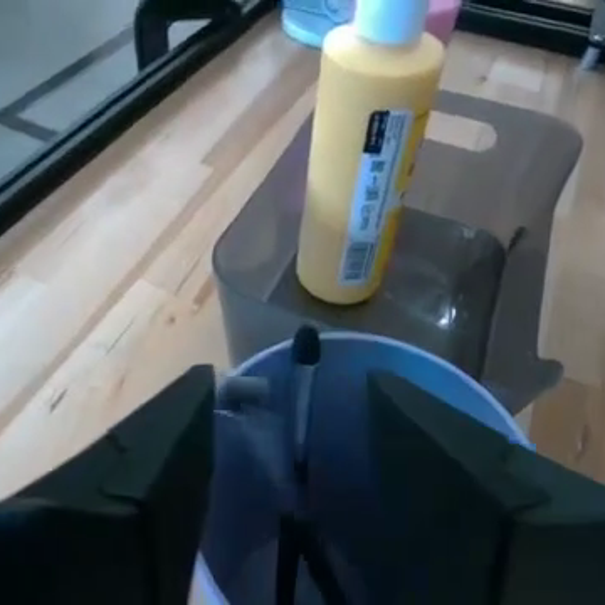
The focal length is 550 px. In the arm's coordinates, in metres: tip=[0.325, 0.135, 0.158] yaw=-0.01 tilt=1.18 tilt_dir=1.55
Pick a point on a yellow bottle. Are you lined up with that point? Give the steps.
Yellow bottle: pixel (370, 160)
Spot straight below the gripper: (276, 525)
Error right in the image ≈ 0.045 m
Error up in the image ≈ 0.146 m
Image right, in the arm's axes = (cos(yaw), sin(yaw)) = (cos(-0.01), sin(-0.01)) = (1.000, -0.010)
Image up, in the arm's axes = (-sin(yaw), cos(yaw)) = (0.010, 1.000)
Move = error right · image right + error up · image up = 0.045 · (1.000, -0.010) + 0.146 · (0.010, 1.000) = (0.046, 0.146) m
Target = tip + move = (0.325, 0.135) + (0.046, 0.146) = (0.371, 0.281) m
Length of the move = √(0.046² + 0.146²) = 0.153 m
Lined up (within 0.02 m)? 0.153 ≥ 0.02, so no
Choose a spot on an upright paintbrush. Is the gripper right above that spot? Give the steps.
Upright paintbrush: pixel (303, 378)
Spot straight below the gripper: (276, 525)
Error right in the image ≈ 0.005 m
Error up in the image ≈ 0.020 m
Image right, in the arm's axes = (cos(yaw), sin(yaw)) = (cos(-0.01), sin(-0.01)) = (1.000, -0.010)
Image up, in the arm's axes = (-sin(yaw), cos(yaw)) = (0.010, 1.000)
Move = error right · image right + error up · image up = 0.005 · (1.000, -0.010) + 0.020 · (0.010, 1.000) = (0.005, 0.020) m
Target = tip + move = (0.325, 0.135) + (0.005, 0.020) = (0.330, 0.155) m
Length of the move = √(0.005² + 0.020²) = 0.021 m
Lined up (within 0.02 m)? 0.021 ≥ 0.02, so no
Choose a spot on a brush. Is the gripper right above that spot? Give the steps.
Brush: pixel (301, 439)
Spot straight below the gripper: (276, 525)
Error right in the image ≈ 0.006 m
Error up in the image ≈ 0.015 m
Image right, in the arm's axes = (cos(yaw), sin(yaw)) = (cos(-0.01), sin(-0.01)) = (1.000, -0.010)
Image up, in the arm's axes = (-sin(yaw), cos(yaw)) = (0.010, 1.000)
Move = error right · image right + error up · image up = 0.006 · (1.000, -0.010) + 0.015 · (0.010, 1.000) = (0.006, 0.015) m
Target = tip + move = (0.325, 0.135) + (0.006, 0.015) = (0.331, 0.150) m
Length of the move = √(0.006² + 0.015²) = 0.016 m
Lined up (within 0.02 m)? 0.016 < 0.02, so yes
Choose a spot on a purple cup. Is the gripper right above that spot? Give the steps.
Purple cup: pixel (345, 414)
Spot straight below the gripper: (276, 525)
Error right in the image ≈ 0.018 m
Error up in the image ≈ 0.021 m
Image right, in the arm's axes = (cos(yaw), sin(yaw)) = (cos(-0.01), sin(-0.01)) = (1.000, -0.010)
Image up, in the arm's axes = (-sin(yaw), cos(yaw)) = (0.010, 1.000)
Move = error right · image right + error up · image up = 0.018 · (1.000, -0.010) + 0.021 · (0.010, 1.000) = (0.018, 0.021) m
Target = tip + move = (0.325, 0.135) + (0.018, 0.021) = (0.343, 0.156) m
Length of the move = √(0.018² + 0.021²) = 0.028 m
Lined up (within 0.02 m)? 0.028 ≥ 0.02, so no
